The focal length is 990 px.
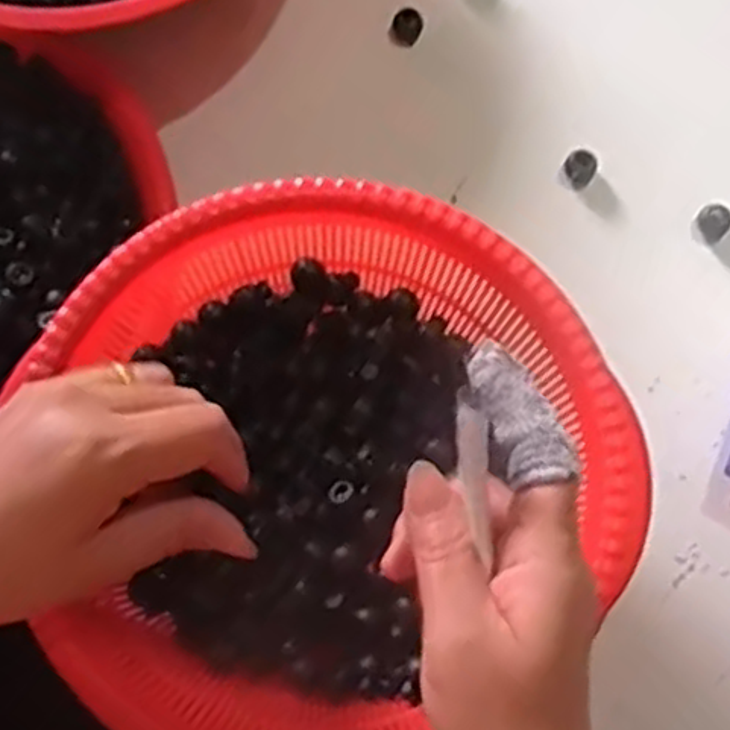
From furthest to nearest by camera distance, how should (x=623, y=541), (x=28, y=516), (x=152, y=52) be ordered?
(x=152, y=52) → (x=623, y=541) → (x=28, y=516)

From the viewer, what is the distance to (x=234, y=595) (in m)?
0.43

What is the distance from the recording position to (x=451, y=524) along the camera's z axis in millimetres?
318

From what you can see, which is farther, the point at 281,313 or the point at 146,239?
the point at 281,313

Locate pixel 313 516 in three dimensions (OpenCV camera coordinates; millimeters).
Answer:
(-23, 66, 431)

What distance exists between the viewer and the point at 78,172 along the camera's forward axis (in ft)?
1.57

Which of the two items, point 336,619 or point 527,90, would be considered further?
point 527,90

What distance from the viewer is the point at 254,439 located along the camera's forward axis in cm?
44.8

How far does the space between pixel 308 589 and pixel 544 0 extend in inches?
12.78

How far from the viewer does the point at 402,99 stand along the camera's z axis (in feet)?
1.71

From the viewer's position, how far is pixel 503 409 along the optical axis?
0.33 metres

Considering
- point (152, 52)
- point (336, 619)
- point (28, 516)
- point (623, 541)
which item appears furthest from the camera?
point (152, 52)

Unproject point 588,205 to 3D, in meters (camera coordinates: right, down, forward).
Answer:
(0.111, -0.079, 0.502)

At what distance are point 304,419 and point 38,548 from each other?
16.5 centimetres

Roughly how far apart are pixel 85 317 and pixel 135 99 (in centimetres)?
15.2

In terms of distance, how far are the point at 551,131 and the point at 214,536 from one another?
0.950 ft

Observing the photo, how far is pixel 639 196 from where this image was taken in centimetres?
50.0

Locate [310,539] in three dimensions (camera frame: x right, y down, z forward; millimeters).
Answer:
(-24, 76, 432)

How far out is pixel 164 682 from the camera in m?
0.37

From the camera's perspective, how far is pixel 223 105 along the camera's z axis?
20.37 inches

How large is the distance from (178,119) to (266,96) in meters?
0.05

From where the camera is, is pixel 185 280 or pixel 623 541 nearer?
pixel 623 541

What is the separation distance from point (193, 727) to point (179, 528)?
0.09 metres
